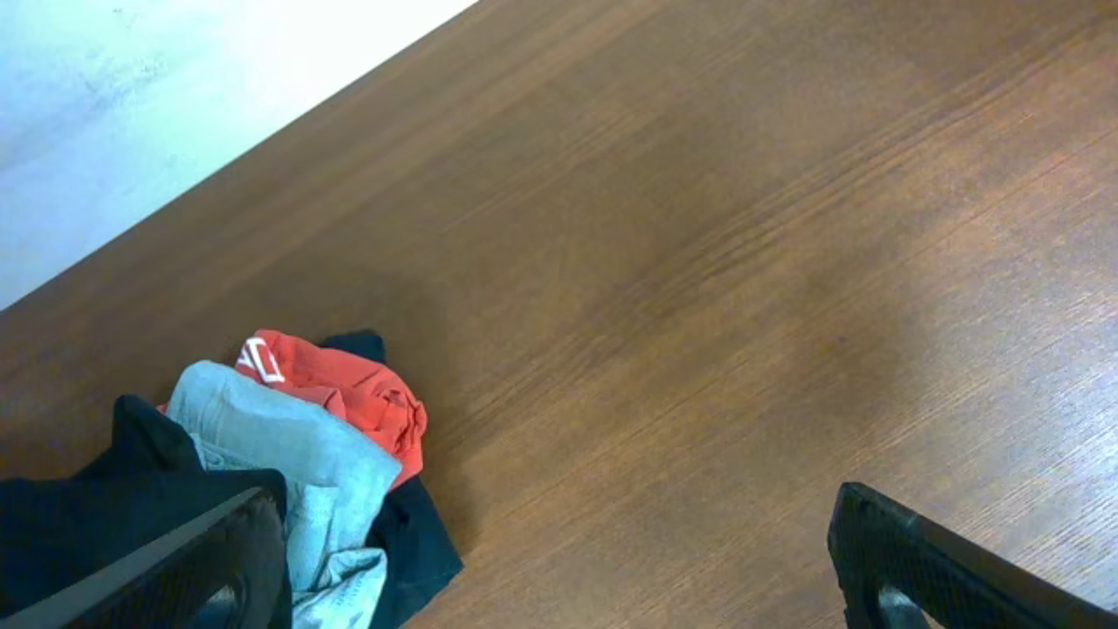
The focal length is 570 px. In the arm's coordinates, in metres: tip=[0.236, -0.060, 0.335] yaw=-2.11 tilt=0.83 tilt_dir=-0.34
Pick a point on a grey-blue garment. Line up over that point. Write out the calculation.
Grey-blue garment: at (257, 428)
Where the gripper would land: (657, 525)
Gap right in the image ≈ -0.240 m
Gap up in the image ≈ 0.054 m
Image right, in the arm's axes = (cos(yaw), sin(yaw)) = (cos(-2.11), sin(-2.11)) = (-0.513, -0.858)
Image up, in the arm's axes = (-sin(yaw), cos(yaw)) = (0.858, -0.513)
Move = gap right × image right + gap up × image up = -0.240 × (-0.513, -0.858) + 0.054 × (0.858, -0.513) = (0.169, 0.178) m
Goal = tip + move = (0.236, -0.060) + (0.169, 0.178) = (0.405, 0.118) m
Distance to move = √(0.169² + 0.178²) = 0.245 m
Lined up already (within 0.02 m)? 0.245 ≥ 0.02, so no
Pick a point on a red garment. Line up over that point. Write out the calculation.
Red garment: at (327, 376)
Where the gripper would land: (657, 525)
Gap right in the image ≈ -0.243 m
Gap up in the image ≈ 0.105 m
Image right, in the arm's axes = (cos(yaw), sin(yaw)) = (cos(-2.11), sin(-2.11)) = (-0.513, -0.858)
Image up, in the arm's axes = (-sin(yaw), cos(yaw)) = (0.858, -0.513)
Move = gap right × image right + gap up × image up = -0.243 × (-0.513, -0.858) + 0.105 × (0.858, -0.513) = (0.215, 0.155) m
Goal = tip + move = (0.236, -0.060) + (0.215, 0.155) = (0.451, 0.095) m
Distance to move = √(0.215² + 0.155²) = 0.265 m
Lined up already (within 0.02 m)? 0.265 ≥ 0.02, so no
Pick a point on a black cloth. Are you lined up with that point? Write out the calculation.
Black cloth: at (409, 532)
Where the gripper would land: (657, 525)
Gap right in the image ≈ -0.168 m
Gap up in the image ≈ -0.006 m
Image right, in the arm's axes = (cos(yaw), sin(yaw)) = (cos(-2.11), sin(-2.11)) = (-0.513, -0.858)
Image up, in the arm's axes = (-sin(yaw), cos(yaw)) = (0.858, -0.513)
Move = gap right × image right + gap up × image up = -0.168 × (-0.513, -0.858) + (-0.006) × (0.858, -0.513) = (0.081, 0.147) m
Goal = tip + move = (0.236, -0.060) + (0.081, 0.147) = (0.317, 0.087) m
Distance to move = √(0.081² + 0.147²) = 0.168 m
Lined up (within 0.02 m)? 0.168 ≥ 0.02, so no
